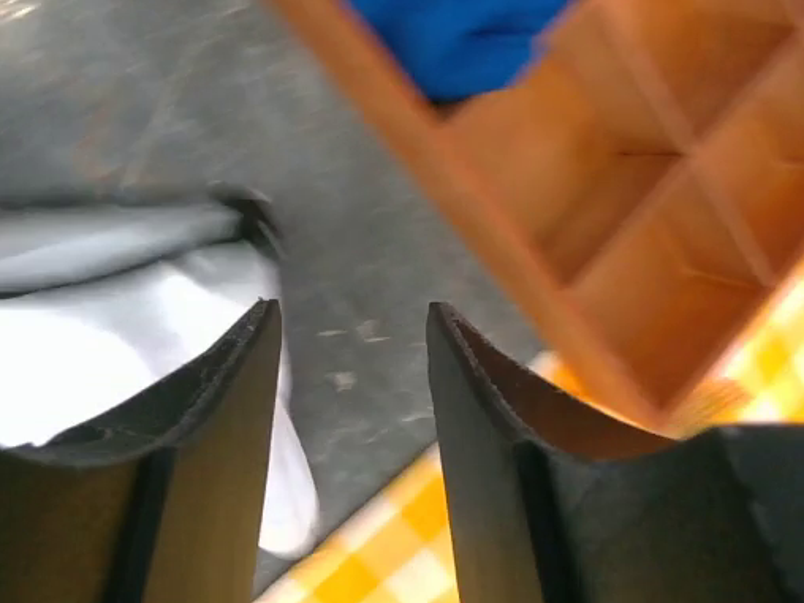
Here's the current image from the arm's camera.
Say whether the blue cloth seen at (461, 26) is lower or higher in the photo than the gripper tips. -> higher
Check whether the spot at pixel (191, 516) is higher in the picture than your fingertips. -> no
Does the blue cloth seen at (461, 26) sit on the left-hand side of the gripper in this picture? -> no
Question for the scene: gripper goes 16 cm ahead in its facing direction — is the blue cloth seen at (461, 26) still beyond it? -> no
